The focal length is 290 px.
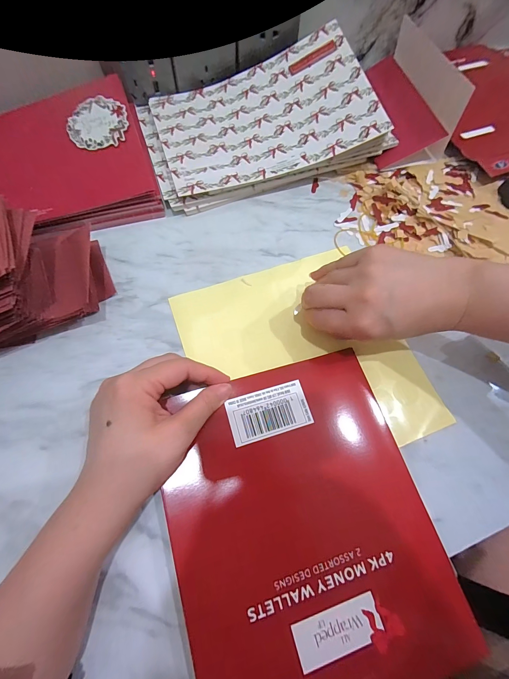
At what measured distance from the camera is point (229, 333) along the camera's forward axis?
29.5 cm

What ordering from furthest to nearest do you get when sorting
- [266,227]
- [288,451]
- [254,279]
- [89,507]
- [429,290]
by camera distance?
[266,227] > [254,279] > [288,451] > [429,290] > [89,507]

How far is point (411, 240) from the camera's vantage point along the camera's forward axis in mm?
348

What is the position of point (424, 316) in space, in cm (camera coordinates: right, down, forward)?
(13.1, -1.8, 22.5)

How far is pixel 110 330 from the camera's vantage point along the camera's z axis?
292 mm

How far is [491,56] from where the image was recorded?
486mm

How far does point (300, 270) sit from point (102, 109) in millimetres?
300

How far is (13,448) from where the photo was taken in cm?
24.7

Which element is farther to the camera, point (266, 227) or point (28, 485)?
point (266, 227)

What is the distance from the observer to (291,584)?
0.211m

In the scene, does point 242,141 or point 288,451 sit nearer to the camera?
point 288,451

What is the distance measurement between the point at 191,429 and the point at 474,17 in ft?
2.376

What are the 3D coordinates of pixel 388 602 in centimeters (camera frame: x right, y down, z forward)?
(9.6, 18.8, 21.0)

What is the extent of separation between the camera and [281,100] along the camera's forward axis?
0.373m

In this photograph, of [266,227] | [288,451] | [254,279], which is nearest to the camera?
[288,451]

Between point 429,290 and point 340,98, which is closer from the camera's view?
point 429,290

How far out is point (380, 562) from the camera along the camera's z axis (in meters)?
0.219

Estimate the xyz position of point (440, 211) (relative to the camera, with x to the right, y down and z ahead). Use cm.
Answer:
(22.4, -15.4, 35.5)

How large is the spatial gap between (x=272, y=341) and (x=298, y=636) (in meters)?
0.224

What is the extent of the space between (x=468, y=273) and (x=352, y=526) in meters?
0.213

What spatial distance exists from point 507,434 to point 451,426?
0.173 ft

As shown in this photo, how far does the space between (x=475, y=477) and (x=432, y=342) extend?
126mm

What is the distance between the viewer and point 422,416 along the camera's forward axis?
27.0cm
